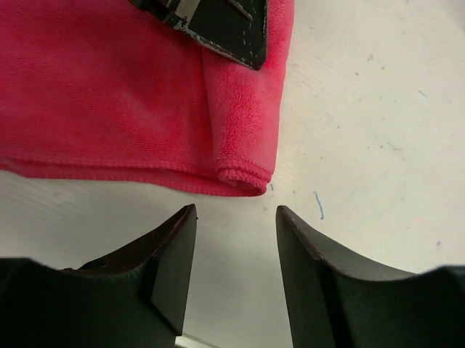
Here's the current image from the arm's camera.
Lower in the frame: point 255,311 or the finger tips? point 255,311
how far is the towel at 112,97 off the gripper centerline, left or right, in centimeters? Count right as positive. -7.8
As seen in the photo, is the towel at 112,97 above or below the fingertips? above
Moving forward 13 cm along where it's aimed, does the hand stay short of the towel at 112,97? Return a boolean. false
